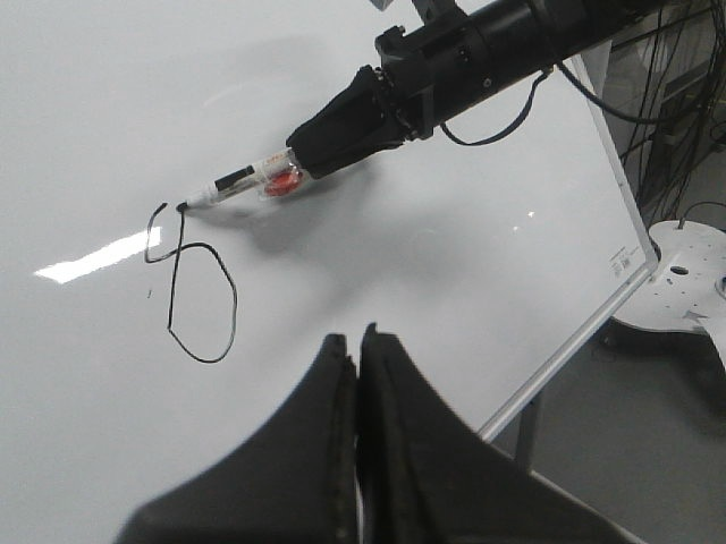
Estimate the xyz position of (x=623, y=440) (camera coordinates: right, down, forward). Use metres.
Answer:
(0.709, 0.529, 1.533)

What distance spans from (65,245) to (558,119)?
548 millimetres

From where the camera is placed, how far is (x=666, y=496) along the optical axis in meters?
1.373

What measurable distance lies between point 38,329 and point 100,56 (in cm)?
18.1

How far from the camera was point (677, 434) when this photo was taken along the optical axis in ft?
5.096

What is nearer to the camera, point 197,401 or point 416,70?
point 416,70

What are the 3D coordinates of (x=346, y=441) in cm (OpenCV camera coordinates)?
(-0.3, 2.8, 8.1)

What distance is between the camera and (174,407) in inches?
14.62

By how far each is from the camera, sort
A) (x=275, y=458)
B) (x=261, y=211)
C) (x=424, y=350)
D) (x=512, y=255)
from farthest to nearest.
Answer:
(x=512, y=255), (x=424, y=350), (x=261, y=211), (x=275, y=458)

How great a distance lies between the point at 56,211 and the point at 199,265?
9.5 centimetres

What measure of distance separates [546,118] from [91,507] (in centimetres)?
57.7

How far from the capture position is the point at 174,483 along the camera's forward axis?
0.365 meters

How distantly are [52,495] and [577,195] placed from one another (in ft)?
1.951

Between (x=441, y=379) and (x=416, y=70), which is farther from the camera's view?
(x=441, y=379)

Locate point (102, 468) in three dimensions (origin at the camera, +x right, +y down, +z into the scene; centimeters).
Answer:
(-16.0, 13.6, 34.3)

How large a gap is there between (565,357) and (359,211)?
315 millimetres

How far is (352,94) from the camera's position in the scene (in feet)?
1.189

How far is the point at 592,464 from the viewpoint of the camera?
57.54 inches

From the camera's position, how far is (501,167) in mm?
584

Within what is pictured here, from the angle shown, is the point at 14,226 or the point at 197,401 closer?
the point at 14,226

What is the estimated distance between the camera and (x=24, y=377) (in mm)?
324

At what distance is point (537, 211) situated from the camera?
0.610 meters

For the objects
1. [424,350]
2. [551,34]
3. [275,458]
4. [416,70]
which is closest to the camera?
[275,458]
